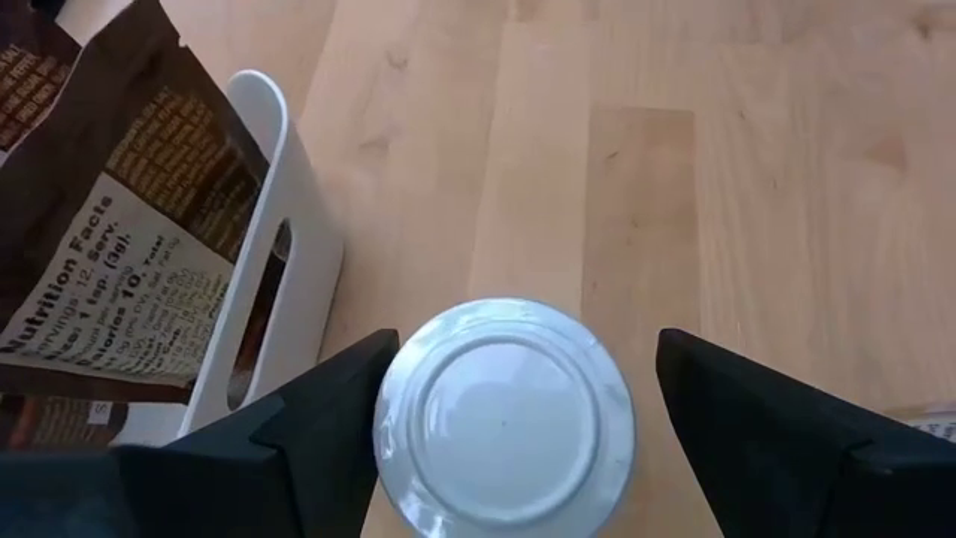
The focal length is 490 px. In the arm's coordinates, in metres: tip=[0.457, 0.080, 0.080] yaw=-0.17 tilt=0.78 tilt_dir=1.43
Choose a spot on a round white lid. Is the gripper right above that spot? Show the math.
Round white lid: at (502, 431)
Spot straight below the gripper: (526, 358)
Offset right in the picture ≈ -0.006 m
Offset up in the picture ≈ -0.018 m
Picture right, in the arm's axes = (cos(yaw), sin(yaw)) = (cos(-0.17), sin(-0.17)) = (0.986, -0.169)
Picture up, in the arm's axes = (-sin(yaw), cos(yaw)) = (0.169, 0.986)
Move = offset right * picture right + offset up * picture up = -0.006 * (0.986, -0.169) + (-0.018) * (0.169, 0.986) = (-0.009, -0.017) m
New position = tip + move = (0.457, 0.080) + (-0.009, -0.017) = (0.448, 0.063) m
Distance to move = sqrt((-0.009)^2 + (-0.017)^2) = 0.019 m
Lined up (within 0.02 m)? 0.019 < 0.02, so yes
